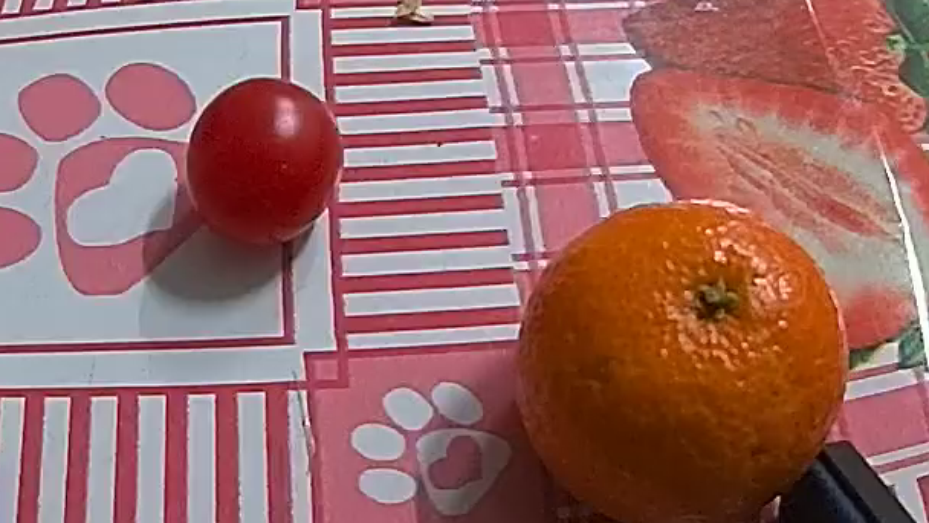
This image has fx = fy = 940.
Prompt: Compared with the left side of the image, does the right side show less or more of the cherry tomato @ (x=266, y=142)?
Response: less

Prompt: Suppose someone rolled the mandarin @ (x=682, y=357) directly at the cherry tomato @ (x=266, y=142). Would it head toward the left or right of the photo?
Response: left

